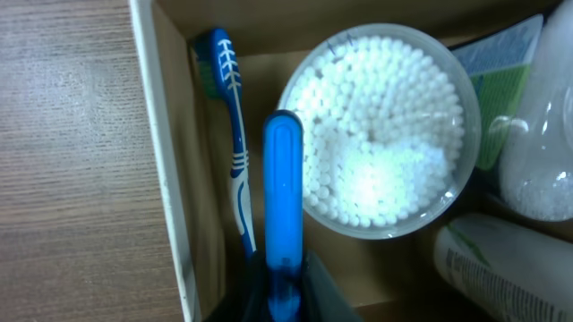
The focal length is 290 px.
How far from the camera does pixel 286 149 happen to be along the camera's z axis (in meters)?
0.073

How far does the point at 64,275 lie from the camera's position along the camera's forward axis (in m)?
0.188

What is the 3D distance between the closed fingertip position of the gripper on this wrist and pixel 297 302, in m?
0.015

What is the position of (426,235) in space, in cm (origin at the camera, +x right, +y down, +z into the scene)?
(9.7, 5.2, 20.5)

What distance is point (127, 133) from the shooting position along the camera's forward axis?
183 mm

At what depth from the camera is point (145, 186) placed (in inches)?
7.39

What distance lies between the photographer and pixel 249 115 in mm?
183

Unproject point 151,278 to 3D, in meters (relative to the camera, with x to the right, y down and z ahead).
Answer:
(-0.093, 0.079, 0.195)

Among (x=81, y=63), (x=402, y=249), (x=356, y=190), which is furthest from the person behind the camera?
(x=402, y=249)

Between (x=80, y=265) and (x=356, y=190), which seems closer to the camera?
(x=356, y=190)

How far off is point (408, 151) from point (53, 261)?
0.736 ft

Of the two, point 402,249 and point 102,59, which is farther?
point 402,249

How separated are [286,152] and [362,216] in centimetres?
6.5

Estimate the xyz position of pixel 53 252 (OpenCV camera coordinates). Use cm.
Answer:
(-15.3, 5.9, 18.6)

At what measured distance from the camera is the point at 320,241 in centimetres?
20.0

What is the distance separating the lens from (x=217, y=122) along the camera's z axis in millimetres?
177

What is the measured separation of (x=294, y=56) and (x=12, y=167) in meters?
0.187

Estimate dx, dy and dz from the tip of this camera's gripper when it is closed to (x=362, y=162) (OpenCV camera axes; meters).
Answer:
(0.032, -0.033, 0.028)

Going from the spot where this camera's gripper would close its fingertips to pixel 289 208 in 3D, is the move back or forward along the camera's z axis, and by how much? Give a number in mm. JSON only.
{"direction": "back", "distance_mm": 19}

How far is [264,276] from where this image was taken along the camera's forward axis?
0.080 m

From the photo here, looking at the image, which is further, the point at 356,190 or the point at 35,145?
the point at 35,145

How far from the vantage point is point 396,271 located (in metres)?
0.207

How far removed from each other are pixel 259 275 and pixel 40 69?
0.193 m

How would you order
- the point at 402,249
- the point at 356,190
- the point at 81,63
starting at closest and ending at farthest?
1. the point at 356,190
2. the point at 81,63
3. the point at 402,249

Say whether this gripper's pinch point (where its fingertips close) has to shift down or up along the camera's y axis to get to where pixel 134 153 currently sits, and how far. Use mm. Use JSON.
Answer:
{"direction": "up", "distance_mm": 39}

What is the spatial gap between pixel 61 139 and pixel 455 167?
220 millimetres
